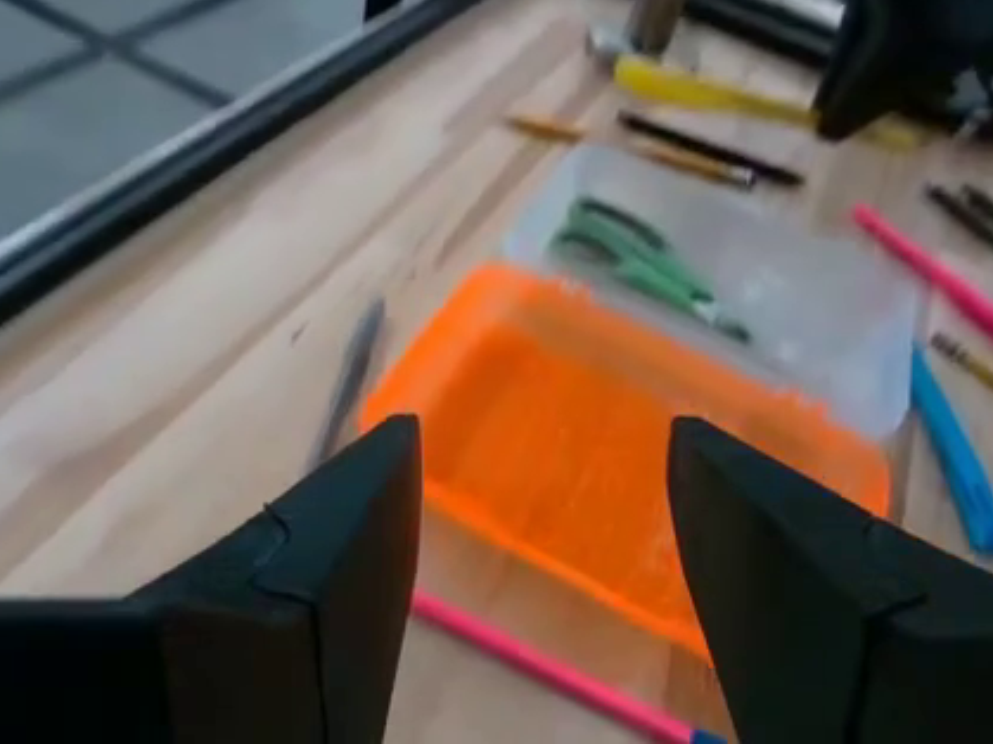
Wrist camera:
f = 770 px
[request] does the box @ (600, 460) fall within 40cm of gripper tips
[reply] Yes.
